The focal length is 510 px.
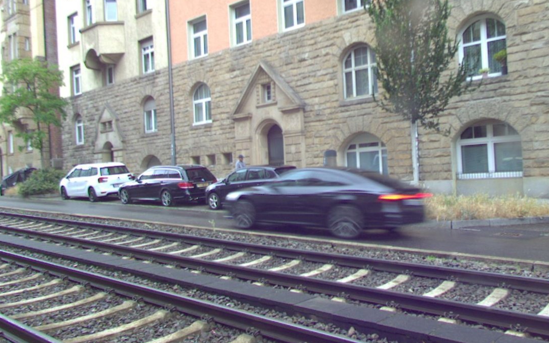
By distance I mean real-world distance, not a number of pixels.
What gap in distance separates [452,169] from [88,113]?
2433cm

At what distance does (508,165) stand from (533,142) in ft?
4.35

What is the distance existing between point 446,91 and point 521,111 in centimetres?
324

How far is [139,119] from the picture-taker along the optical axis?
1130 inches

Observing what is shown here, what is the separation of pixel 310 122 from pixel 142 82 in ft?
40.6

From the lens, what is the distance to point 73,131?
34606 mm

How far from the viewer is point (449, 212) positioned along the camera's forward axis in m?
8.73

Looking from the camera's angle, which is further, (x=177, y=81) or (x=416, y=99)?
(x=177, y=81)

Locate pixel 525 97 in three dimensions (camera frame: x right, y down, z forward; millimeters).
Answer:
(7361, -2109, 14462)

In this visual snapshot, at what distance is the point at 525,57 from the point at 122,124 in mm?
22407

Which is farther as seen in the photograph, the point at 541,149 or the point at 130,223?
the point at 541,149

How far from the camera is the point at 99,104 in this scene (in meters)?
31.8

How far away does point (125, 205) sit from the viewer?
20.8 m

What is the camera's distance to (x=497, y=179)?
15.3 meters

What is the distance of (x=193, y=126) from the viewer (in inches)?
1008

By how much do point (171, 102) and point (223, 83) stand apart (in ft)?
13.2

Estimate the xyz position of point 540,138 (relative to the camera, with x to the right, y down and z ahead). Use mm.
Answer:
(7682, -920, 14221)

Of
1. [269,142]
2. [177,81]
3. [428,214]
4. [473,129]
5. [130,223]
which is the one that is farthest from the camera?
[177,81]

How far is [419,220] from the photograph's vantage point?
28.9 feet

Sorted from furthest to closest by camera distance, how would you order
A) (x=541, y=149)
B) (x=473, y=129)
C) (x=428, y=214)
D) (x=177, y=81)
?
(x=177, y=81) > (x=473, y=129) > (x=541, y=149) > (x=428, y=214)

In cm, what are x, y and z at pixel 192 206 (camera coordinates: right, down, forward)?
(-306, 130, 1917)

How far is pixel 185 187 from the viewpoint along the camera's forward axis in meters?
18.3

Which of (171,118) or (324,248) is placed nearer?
(324,248)
